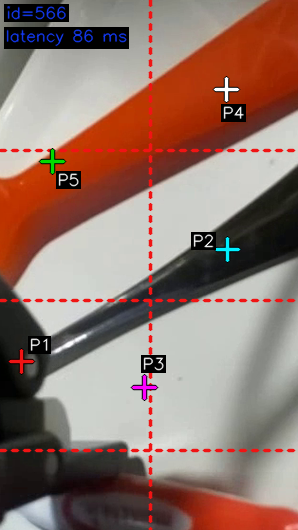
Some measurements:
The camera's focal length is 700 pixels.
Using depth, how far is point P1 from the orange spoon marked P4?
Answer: 8.6 centimetres.
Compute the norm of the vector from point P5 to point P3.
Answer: 6.8 centimetres.
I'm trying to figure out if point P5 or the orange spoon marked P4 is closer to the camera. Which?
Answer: The orange spoon marked P4.
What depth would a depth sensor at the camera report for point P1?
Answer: 11.5 centimetres.
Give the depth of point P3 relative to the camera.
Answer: 17.3 centimetres.
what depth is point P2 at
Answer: 16.4 centimetres.
